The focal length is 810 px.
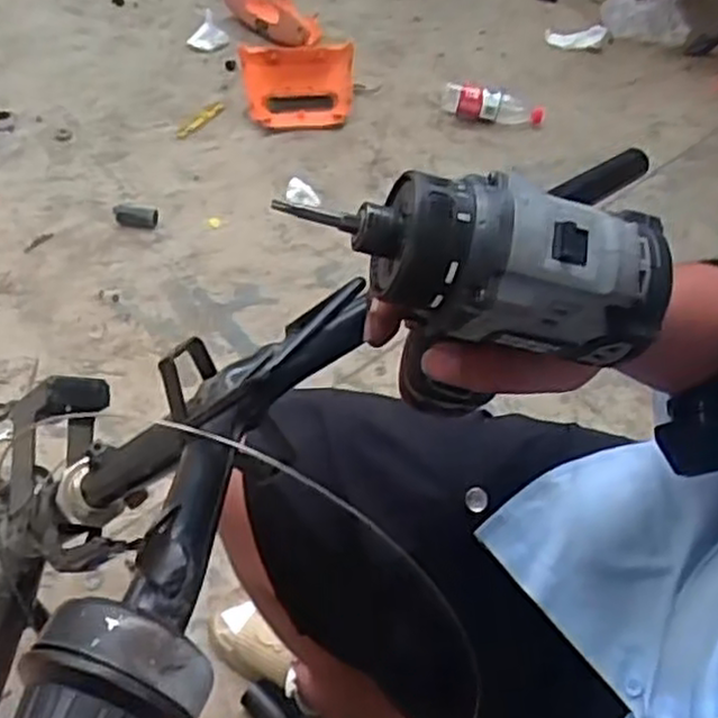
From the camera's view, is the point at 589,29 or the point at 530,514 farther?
the point at 589,29

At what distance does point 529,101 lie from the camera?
1.778 meters

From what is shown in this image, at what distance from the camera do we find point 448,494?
0.536m

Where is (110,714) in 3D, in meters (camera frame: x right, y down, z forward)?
(-0.068, 0.098, 0.228)

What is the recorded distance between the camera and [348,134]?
67.32 inches

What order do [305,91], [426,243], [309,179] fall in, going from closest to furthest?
[426,243] < [309,179] < [305,91]

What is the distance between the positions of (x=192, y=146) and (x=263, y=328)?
0.520 metres

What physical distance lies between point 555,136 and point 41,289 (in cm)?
109.5

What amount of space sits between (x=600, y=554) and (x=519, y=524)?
5.2 centimetres

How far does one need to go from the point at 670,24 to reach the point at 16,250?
1.640 meters

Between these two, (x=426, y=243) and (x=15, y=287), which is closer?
(x=426, y=243)

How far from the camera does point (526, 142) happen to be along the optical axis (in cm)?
173.0

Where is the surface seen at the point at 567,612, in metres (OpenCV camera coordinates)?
(0.128, 0.155, 0.498)

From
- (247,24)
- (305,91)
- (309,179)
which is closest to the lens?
(309,179)

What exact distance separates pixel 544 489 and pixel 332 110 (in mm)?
1374

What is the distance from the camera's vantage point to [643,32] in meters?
1.991

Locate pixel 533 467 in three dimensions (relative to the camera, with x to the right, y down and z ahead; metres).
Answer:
(0.117, 0.073, 0.545)

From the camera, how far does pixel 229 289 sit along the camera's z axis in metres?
1.401

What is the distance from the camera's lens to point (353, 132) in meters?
1.713

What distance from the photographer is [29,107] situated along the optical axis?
5.678 feet

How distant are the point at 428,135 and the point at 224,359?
715mm

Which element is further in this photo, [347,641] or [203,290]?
[203,290]

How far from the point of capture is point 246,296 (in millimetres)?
1395
